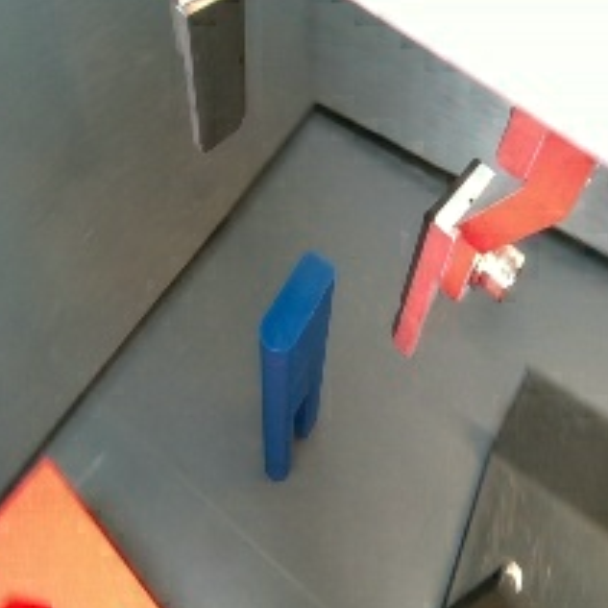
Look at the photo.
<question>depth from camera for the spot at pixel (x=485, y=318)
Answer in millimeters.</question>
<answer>Roughly 303 millimetres</answer>
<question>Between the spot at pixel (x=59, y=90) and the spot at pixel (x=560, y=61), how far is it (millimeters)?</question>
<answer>Roughly 262 millimetres</answer>
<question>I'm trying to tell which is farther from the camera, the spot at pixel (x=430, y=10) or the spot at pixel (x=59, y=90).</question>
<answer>The spot at pixel (x=59, y=90)</answer>
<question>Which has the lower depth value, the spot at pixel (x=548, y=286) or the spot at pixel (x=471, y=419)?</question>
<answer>The spot at pixel (x=471, y=419)</answer>
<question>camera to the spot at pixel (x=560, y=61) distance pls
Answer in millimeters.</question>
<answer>Roughly 67 millimetres</answer>
